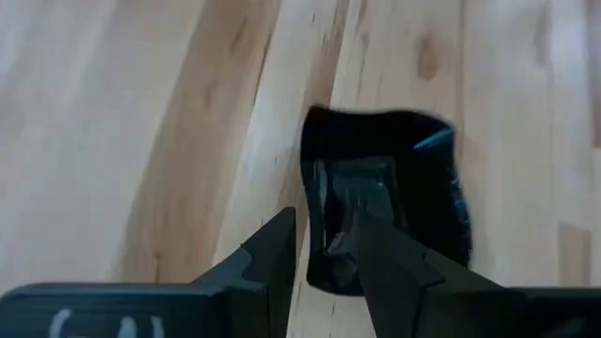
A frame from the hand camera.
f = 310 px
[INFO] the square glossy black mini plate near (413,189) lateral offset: Right 5.2 cm
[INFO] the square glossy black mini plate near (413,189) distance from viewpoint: 17.0 cm
